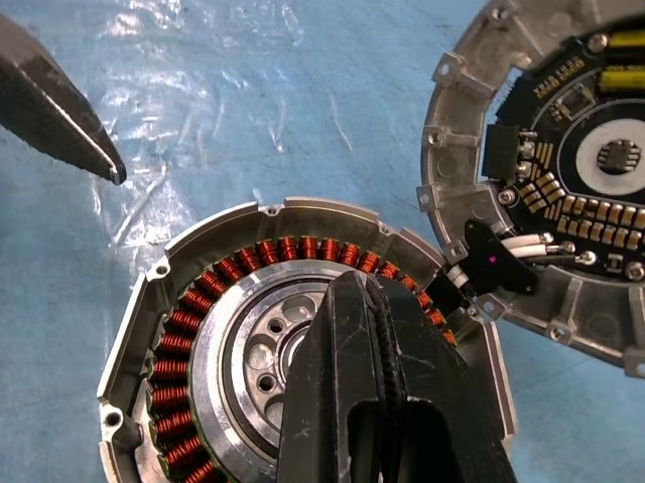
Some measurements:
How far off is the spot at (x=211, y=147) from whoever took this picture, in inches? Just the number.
6.8
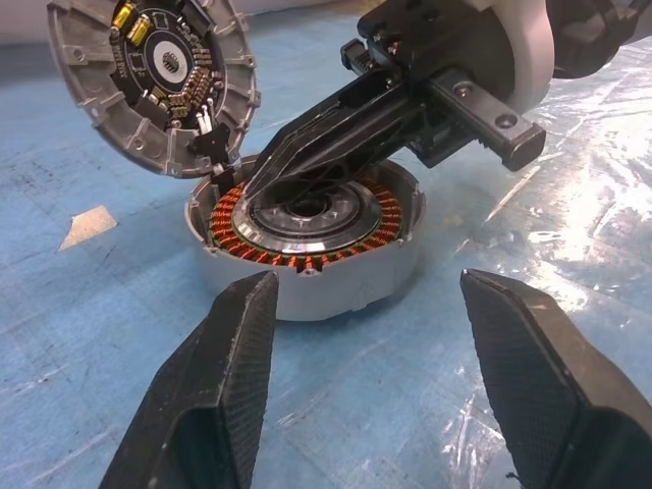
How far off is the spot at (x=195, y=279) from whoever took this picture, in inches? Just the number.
6.7
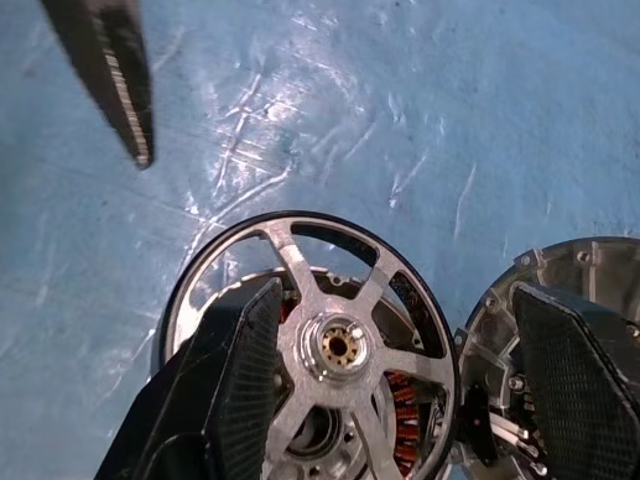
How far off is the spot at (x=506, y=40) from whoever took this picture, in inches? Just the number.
11.4
